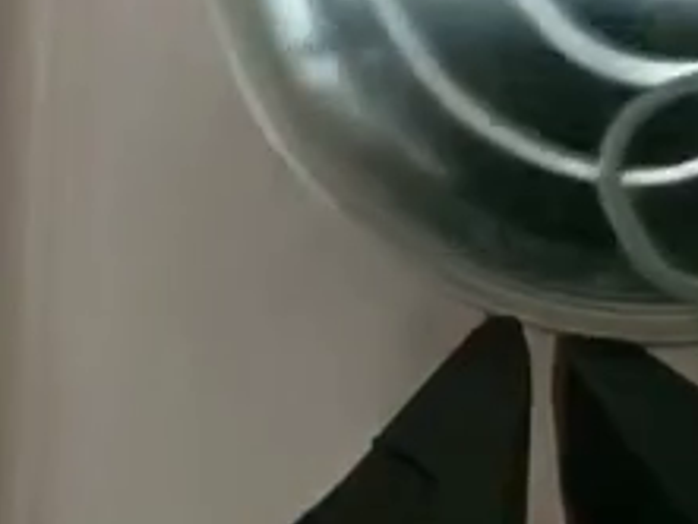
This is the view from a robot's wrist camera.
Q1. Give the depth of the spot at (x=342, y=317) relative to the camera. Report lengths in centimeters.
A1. 14.3 cm

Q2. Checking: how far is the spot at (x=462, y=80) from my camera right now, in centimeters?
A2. 9.6 cm

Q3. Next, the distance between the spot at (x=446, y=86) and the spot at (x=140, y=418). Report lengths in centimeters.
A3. 7.7 cm

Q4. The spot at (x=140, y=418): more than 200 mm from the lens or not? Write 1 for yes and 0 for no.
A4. 0

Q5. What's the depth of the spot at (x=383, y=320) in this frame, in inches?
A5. 5.6 in

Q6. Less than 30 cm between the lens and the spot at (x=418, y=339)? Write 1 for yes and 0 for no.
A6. 1

